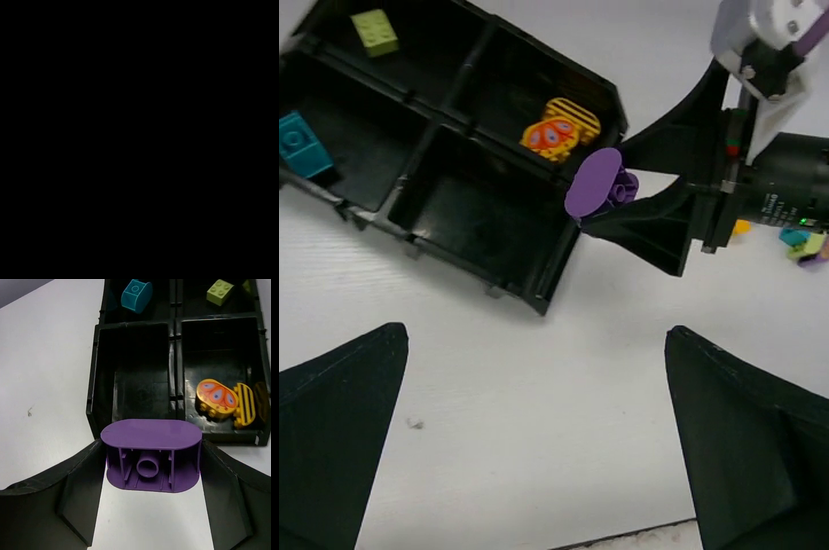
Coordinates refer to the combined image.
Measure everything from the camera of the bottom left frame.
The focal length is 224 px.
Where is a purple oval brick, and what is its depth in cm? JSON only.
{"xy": [151, 454], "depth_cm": 11.9}
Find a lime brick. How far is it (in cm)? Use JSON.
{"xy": [220, 290], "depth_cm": 39.5}
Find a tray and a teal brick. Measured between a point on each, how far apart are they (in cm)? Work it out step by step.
Tray: at (93, 392), depth ≈ 30.3 cm
Teal brick: at (136, 292), depth ≈ 40.0 cm
Gap across the image ≈ 19.6 cm
Depth gap = 40.0 − 30.3 = 9.7 cm
Straight-line distance = √(gap across the image² + depth gap²) = √(19.6² + 9.7²) = 21.9 cm
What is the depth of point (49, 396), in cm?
40.4
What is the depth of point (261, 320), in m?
0.30
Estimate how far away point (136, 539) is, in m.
0.31
